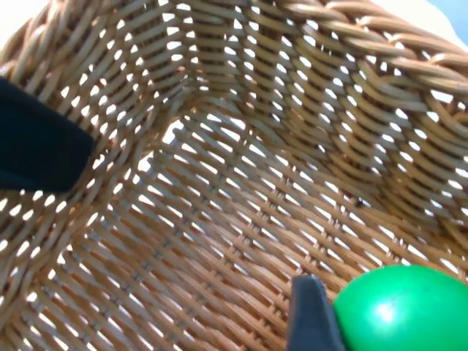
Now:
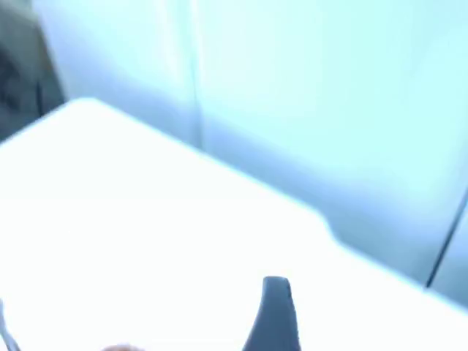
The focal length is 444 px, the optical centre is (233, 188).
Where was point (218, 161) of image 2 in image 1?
out of view
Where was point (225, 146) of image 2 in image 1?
out of view
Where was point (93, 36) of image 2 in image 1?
out of view
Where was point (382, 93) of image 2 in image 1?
out of view
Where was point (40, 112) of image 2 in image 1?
out of view
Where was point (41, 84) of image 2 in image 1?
out of view
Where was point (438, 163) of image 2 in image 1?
out of view
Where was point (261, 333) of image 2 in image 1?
on the gripper
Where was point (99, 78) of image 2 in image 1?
out of view
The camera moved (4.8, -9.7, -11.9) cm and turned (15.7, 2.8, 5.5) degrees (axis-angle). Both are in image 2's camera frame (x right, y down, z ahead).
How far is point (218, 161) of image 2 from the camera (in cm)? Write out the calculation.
Same point in image 1: out of view, so can't triangulate
Depth by eye ≈ 66.7 cm
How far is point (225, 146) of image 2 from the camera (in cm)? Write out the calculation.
Same point in image 1: out of view, so can't triangulate
Depth by eye ≈ 66.7 cm
